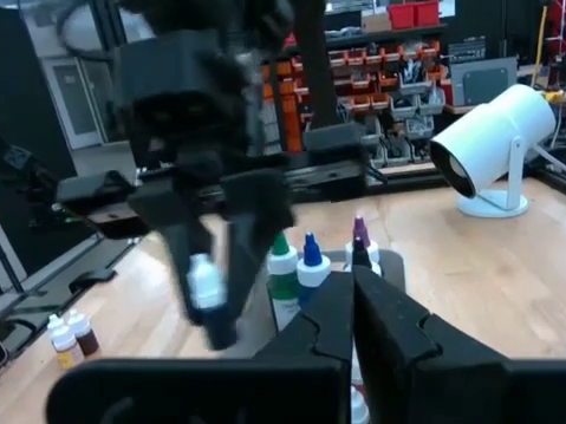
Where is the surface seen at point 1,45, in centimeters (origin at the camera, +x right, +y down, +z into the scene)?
(-179.8, -107.0, 261.3)

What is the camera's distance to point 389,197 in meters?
0.695

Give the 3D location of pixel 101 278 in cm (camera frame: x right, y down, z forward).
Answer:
(-25.6, 9.4, 56.4)

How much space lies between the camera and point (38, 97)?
2849 mm

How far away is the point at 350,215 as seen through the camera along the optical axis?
64.6cm

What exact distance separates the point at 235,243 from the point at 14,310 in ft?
8.895

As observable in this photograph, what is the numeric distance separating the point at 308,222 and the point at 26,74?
2.947m

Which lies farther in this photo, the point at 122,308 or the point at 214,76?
the point at 122,308

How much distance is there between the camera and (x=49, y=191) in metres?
0.795

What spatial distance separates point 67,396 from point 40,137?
129.00 inches

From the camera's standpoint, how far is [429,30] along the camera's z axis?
2019 millimetres

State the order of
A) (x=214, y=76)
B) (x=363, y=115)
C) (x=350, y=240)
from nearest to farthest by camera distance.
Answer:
(x=214, y=76)
(x=350, y=240)
(x=363, y=115)

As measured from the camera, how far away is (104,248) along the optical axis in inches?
119.99

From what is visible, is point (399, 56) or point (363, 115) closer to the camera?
point (399, 56)

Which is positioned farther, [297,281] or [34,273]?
[34,273]

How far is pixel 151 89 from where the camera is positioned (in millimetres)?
187

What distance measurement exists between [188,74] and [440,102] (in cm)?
220.1

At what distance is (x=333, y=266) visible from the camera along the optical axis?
1.108 ft

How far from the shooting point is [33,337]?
45.7 centimetres

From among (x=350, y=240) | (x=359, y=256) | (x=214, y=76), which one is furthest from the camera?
(x=350, y=240)

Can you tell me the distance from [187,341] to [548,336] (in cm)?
33.8

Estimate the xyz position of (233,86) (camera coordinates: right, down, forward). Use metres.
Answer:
(-0.026, -0.067, 0.208)

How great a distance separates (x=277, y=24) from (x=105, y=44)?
0.490 m
